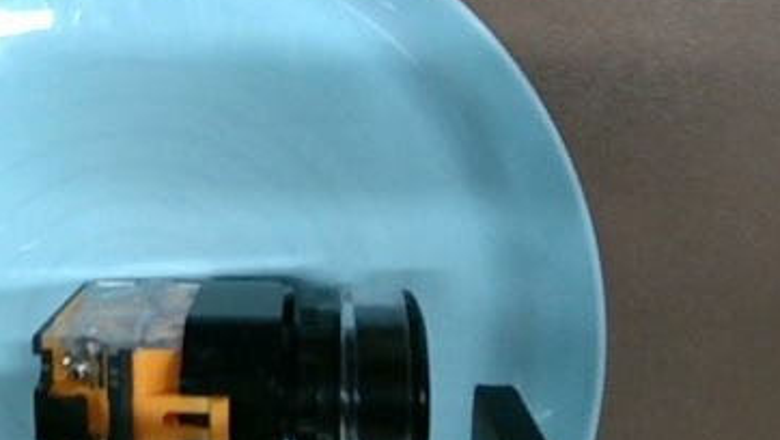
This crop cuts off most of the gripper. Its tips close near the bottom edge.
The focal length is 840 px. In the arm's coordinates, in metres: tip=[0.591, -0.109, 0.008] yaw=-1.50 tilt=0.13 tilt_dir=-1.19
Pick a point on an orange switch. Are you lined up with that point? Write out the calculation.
Orange switch: pixel (231, 385)
Going straight down, the gripper lands at: (225, 431)
Offset right in the picture ≈ -0.001 m
Offset up in the picture ≈ 0.018 m
Picture right, in the arm's axes = (cos(yaw), sin(yaw)) = (cos(-1.50), sin(-1.50)) = (0.071, -0.997)
Picture up, in the arm's axes = (-sin(yaw), cos(yaw)) = (0.997, 0.071)
Move = offset right × picture right + offset up × picture up = -0.001 × (0.071, -0.997) + 0.018 × (0.997, 0.071) = (0.018, 0.002) m
Target = tip + move = (0.591, -0.109) + (0.018, 0.002) = (0.609, -0.107) m
Length of the move = √(0.018² + 0.002²) = 0.018 m
Lined up (within 0.02 m)? 0.018 < 0.02, so yes
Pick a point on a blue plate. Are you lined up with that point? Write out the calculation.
Blue plate: pixel (98, 83)
Going straight down, the gripper lands at: (225, 431)
Offset right in the picture ≈ -0.023 m
Offset up in the picture ≈ 0.069 m
Picture right, in the arm's axes = (cos(yaw), sin(yaw)) = (cos(-1.50), sin(-1.50)) = (0.071, -0.997)
Picture up, in the arm's axes = (-sin(yaw), cos(yaw)) = (0.997, 0.071)
Move = offset right × picture right + offset up × picture up = -0.023 × (0.071, -0.997) + 0.069 × (0.997, 0.071) = (0.067, 0.028) m
Target = tip + move = (0.591, -0.109) + (0.067, 0.028) = (0.658, -0.081) m
Length of the move = √(0.067² + 0.028²) = 0.073 m
Lined up (within 0.02 m)? 0.073 ≥ 0.02, so no
